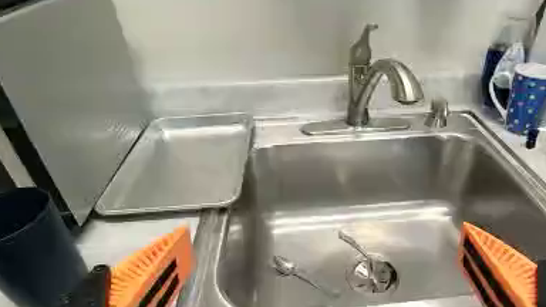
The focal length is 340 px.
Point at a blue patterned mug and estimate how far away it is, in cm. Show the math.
Location: (535, 97)
Endpoints: (516, 66), (543, 114)
Apparent size = sqrt((543 - 516)**2 + (114 - 66)**2) = 55 px
Real size ~ 12.3 cm
Distance from the camera = focal length * real size / apparent size = 340 * 12.3 / 55 = 76.0 cm
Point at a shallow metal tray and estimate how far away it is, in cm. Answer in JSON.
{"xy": [179, 164], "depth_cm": 70.6}
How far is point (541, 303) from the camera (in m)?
0.12
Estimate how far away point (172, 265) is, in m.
0.16
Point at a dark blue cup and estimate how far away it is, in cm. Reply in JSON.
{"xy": [17, 253], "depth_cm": 33.1}
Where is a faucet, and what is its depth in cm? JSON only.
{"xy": [359, 93], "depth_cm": 73.0}
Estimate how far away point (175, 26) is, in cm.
73.9
